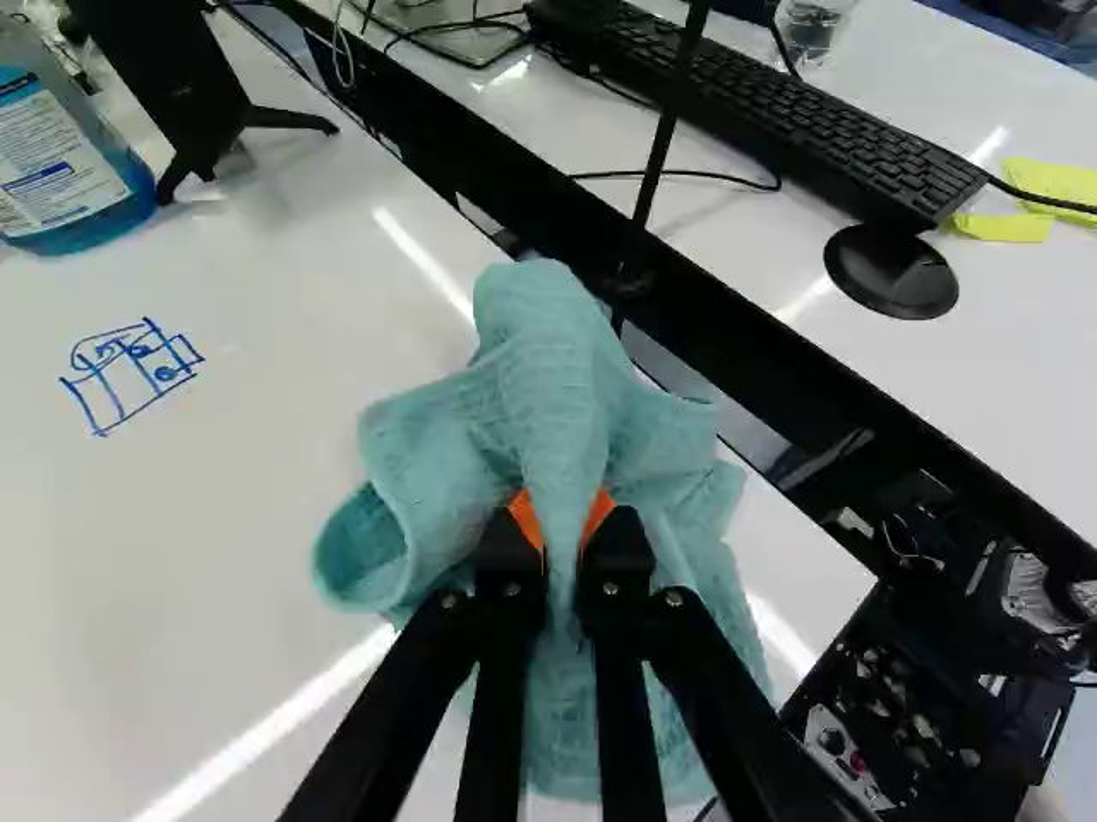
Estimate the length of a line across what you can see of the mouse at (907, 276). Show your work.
Actual span ≈ 9.0 cm
Opposite edges: (825, 253), (957, 290)
Span in the image = √((957 − 825)² + (290 − 253)²) = 137 px
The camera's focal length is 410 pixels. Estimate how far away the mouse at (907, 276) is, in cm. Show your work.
Depth = focal length × actual span / span in the image = 410 × 9.0 / 137 = 26.9 cm
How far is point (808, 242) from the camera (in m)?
0.295
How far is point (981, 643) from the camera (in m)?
0.575
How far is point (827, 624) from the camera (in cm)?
18.8
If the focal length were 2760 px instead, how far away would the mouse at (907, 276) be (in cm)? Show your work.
Depth = focal length × actual span / span in the image = 2760 × 9.0 / 137 = 181.3 cm
